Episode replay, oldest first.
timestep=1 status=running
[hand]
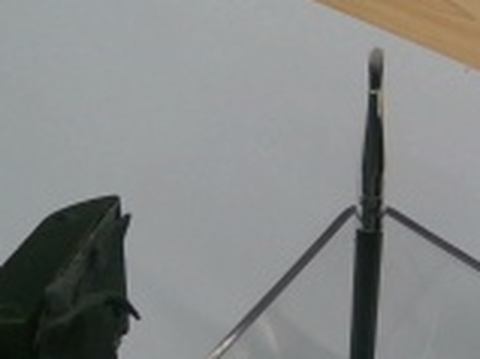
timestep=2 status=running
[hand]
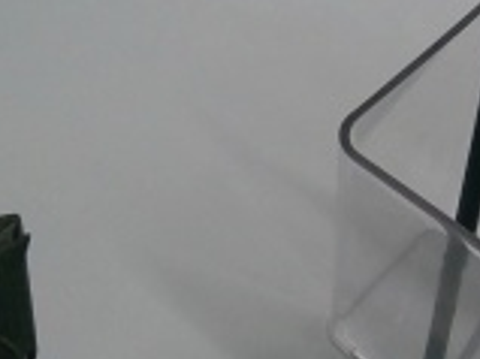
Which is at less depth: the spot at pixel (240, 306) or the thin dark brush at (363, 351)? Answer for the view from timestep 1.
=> The thin dark brush at (363, 351)
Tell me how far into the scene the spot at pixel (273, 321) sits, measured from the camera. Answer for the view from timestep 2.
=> 21.7 centimetres
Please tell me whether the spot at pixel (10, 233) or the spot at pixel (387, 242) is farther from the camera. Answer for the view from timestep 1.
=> The spot at pixel (10, 233)
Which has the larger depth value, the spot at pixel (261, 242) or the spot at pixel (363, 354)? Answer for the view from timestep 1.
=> The spot at pixel (261, 242)
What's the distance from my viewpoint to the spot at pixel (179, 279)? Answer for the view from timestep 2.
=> 22.8 centimetres
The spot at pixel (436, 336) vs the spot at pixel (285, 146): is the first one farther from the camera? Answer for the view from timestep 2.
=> No
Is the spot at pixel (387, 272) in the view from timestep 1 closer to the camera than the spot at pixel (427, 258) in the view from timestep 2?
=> No
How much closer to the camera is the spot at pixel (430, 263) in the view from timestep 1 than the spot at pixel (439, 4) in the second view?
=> 15.7 centimetres
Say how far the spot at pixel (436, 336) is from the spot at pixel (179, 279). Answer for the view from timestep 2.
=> 10.2 centimetres
